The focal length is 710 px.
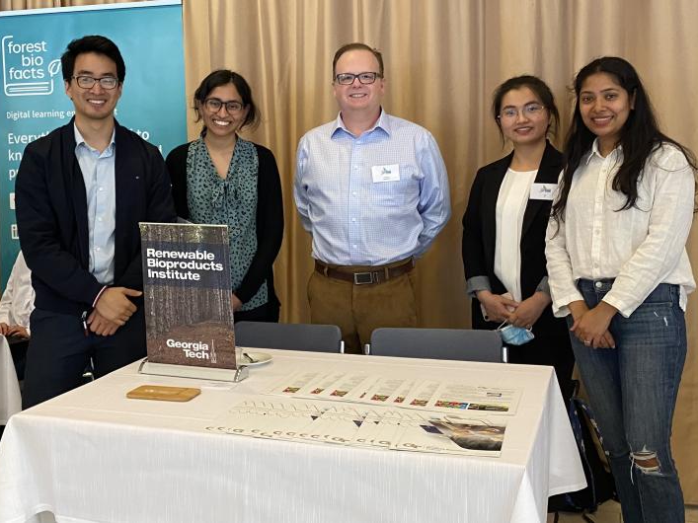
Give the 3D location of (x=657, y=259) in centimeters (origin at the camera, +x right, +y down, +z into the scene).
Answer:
(90, -1, 206)

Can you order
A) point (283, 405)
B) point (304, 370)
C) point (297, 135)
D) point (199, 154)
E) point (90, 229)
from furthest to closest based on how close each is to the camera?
1. point (297, 135)
2. point (199, 154)
3. point (90, 229)
4. point (304, 370)
5. point (283, 405)

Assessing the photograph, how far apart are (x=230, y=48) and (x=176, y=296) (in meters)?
2.08

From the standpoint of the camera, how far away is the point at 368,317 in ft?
9.34

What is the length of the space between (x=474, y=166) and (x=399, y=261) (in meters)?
0.80

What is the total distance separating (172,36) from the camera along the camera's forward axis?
3.68 meters

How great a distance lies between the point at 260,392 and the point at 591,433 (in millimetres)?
1784

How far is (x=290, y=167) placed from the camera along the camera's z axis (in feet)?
12.0

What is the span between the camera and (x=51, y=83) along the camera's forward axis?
3805 mm

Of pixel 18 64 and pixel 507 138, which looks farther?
pixel 18 64

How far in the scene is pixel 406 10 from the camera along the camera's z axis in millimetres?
3383

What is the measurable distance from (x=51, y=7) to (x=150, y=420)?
3146mm

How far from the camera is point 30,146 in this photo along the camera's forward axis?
8.25 ft

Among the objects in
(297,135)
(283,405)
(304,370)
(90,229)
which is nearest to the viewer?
(283,405)

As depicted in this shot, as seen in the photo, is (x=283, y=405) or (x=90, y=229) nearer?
(x=283, y=405)

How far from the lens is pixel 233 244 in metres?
2.91

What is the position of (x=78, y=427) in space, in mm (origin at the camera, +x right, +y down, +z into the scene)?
(-620, 381, 1623)

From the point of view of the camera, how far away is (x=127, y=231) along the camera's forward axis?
8.23 feet

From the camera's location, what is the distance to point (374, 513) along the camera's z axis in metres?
1.42

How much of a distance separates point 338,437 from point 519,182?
163cm

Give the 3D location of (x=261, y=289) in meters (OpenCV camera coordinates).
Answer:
(-0.37, 0.12, 3.00)

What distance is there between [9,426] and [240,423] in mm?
554

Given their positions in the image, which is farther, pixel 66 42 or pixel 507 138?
pixel 66 42
